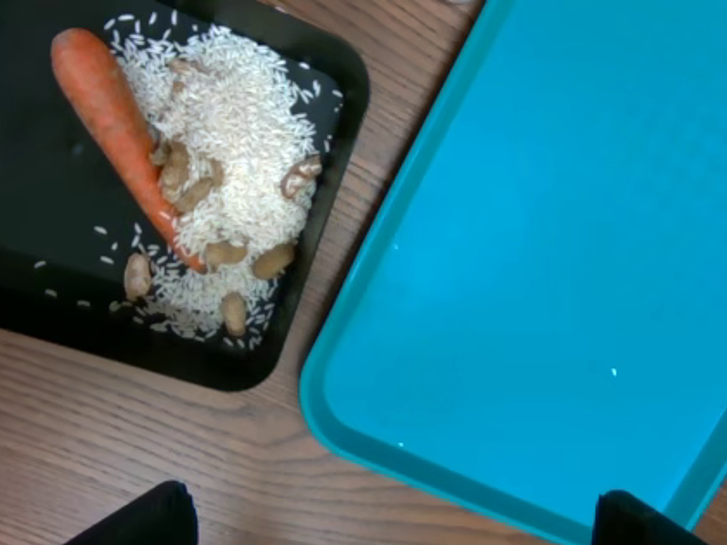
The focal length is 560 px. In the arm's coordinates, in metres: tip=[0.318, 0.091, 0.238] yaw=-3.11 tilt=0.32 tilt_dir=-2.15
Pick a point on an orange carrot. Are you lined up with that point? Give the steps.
Orange carrot: at (85, 66)
Going straight down, the gripper lands at: (316, 288)
Offset right in the image ≈ -0.108 m
Offset up in the image ≈ 0.111 m
Image right, in the arm's axes = (cos(yaw), sin(yaw)) = (cos(-3.11), sin(-3.11)) = (-1.000, -0.032)
Image up, in the arm's axes = (-sin(yaw), cos(yaw)) = (0.032, -1.000)
Move = offset right × image right + offset up × image up = -0.108 × (-1.000, -0.032) + 0.111 × (0.032, -1.000) = (0.112, -0.108) m
Goal = tip + move = (0.318, 0.091) + (0.112, -0.108) = (0.430, -0.017) m
Distance to move = √(0.112² + (-0.108)²) = 0.156 m
Lined up (within 0.02 m)? 0.156 ≥ 0.02, so no
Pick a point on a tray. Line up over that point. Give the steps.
Tray: at (669, 149)
Going straight down, the gripper lands at: (316, 288)
Offset right in the image ≈ 0.217 m
Offset up in the image ≈ 0.085 m
Image right, in the arm's axes = (cos(yaw), sin(yaw)) = (cos(-3.11), sin(-3.11)) = (-1.000, -0.032)
Image up, in the arm's axes = (-sin(yaw), cos(yaw)) = (0.032, -1.000)
Move = offset right × image right + offset up × image up = 0.217 × (-1.000, -0.032) + 0.085 × (0.032, -1.000) = (-0.214, -0.092) m
Goal = tip + move = (0.318, 0.091) + (-0.214, -0.092) = (0.104, -0.001) m
Distance to move = √((-0.214)² + (-0.092)²) = 0.233 m
Lined up to begin with (within 0.02 m)? 0.233 ≥ 0.02, so no
